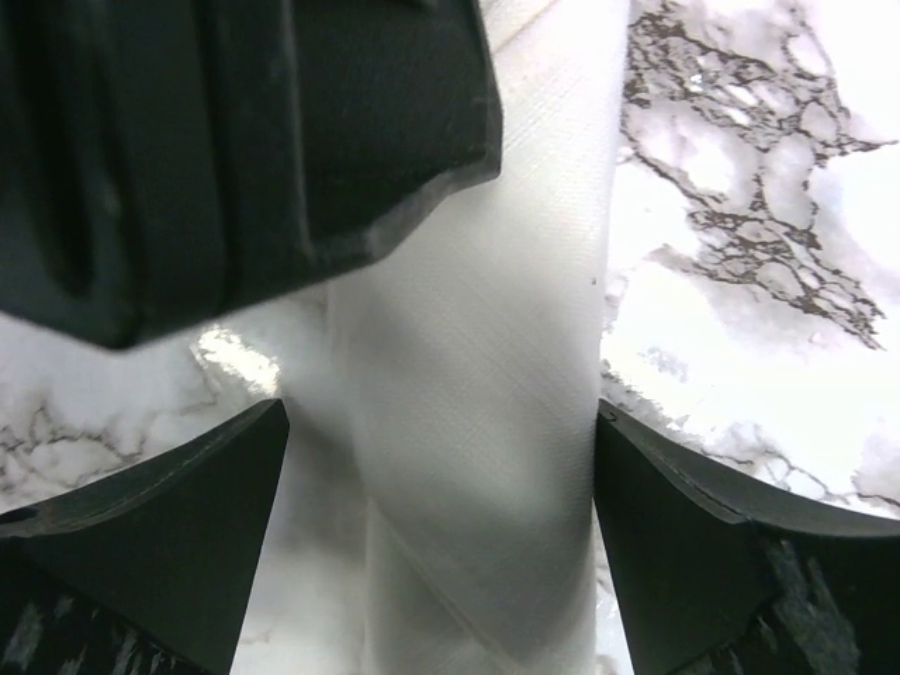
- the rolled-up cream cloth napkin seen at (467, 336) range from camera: 4.4in.
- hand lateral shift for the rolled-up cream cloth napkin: 0.3in to the right.
